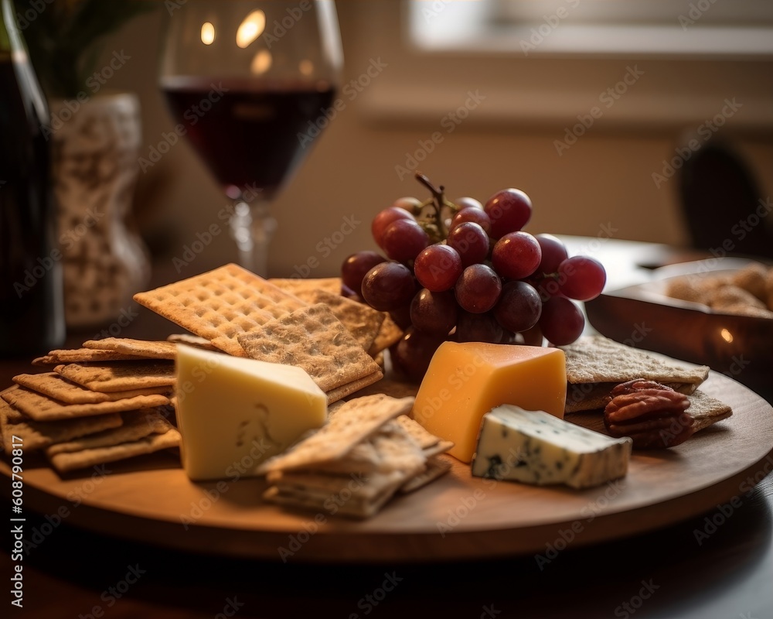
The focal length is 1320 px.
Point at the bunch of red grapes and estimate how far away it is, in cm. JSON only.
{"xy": [471, 276], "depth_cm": 55.1}
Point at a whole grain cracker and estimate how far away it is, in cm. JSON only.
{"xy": [220, 304], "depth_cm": 56.9}
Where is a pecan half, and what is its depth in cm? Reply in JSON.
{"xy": [648, 415], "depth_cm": 51.8}
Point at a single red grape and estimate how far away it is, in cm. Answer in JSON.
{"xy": [388, 286], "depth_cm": 57.0}
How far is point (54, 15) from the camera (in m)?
0.739
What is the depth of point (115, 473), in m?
0.479
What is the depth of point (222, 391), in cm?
48.0
